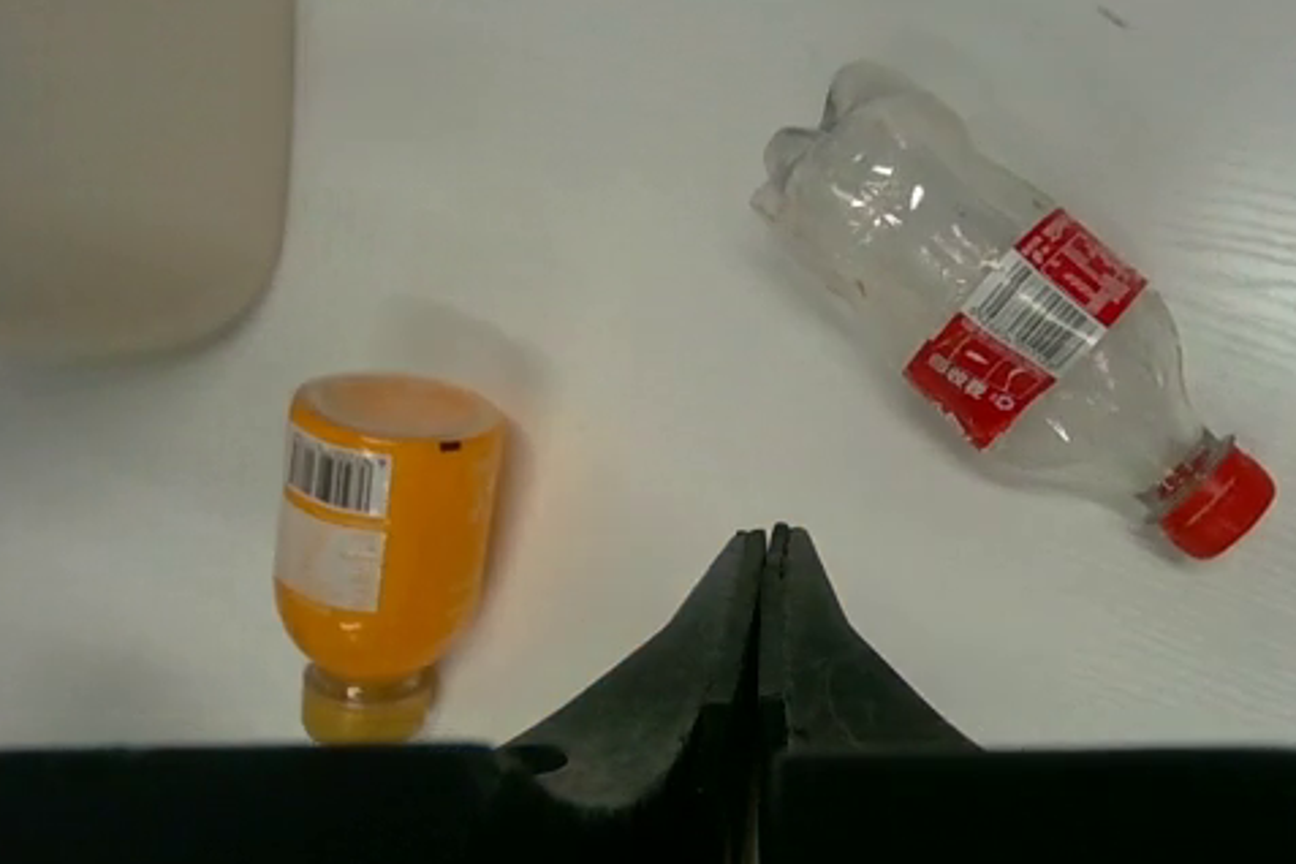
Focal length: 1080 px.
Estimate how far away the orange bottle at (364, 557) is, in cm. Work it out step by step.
Real size ≈ 5.9 cm
Opposite edges: (279, 549), (482, 569)
Size in pixels = √((482 - 279)² + (569 - 549)²) = 204 px
Distance = focal length · real size / size in pixels = 1080 · 5.9 / 204 = 31.2 cm
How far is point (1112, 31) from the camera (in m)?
0.320
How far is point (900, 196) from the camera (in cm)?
27.8
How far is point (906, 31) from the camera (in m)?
0.341
